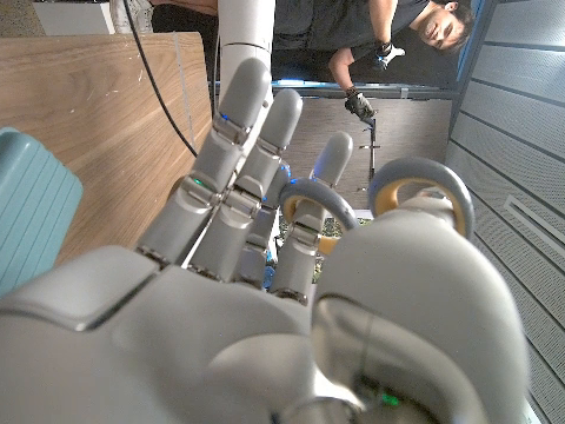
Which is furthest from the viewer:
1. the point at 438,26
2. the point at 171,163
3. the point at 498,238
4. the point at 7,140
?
the point at 498,238

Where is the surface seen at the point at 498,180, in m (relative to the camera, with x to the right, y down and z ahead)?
(1.343, -0.177, 1.622)

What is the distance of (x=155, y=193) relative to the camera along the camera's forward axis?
0.491 m

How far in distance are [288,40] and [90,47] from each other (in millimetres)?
1319

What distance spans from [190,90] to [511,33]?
1.957 m

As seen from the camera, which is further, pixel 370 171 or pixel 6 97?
pixel 370 171

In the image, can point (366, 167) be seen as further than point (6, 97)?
Yes

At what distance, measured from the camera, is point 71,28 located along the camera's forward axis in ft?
4.005

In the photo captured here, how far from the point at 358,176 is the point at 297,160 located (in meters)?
0.511

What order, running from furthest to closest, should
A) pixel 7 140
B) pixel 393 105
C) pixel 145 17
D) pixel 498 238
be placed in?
1. pixel 393 105
2. pixel 498 238
3. pixel 145 17
4. pixel 7 140

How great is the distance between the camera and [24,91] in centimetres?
24.4

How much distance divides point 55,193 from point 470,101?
2.409 metres

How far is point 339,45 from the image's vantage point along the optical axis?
142.3 centimetres

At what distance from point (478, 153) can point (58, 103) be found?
2.214 meters

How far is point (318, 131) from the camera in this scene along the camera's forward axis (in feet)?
6.826

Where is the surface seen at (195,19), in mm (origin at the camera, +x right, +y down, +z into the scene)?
(-444, -912, 1377)

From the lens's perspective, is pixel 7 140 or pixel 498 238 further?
pixel 498 238

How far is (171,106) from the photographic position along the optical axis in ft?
1.840

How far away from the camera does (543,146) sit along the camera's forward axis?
133.6cm

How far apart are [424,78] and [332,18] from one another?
1014 millimetres

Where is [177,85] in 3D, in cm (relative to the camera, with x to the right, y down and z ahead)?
(-23.6, -26.1, 59.7)

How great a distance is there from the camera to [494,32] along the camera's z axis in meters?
1.708

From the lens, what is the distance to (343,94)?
203.1 centimetres
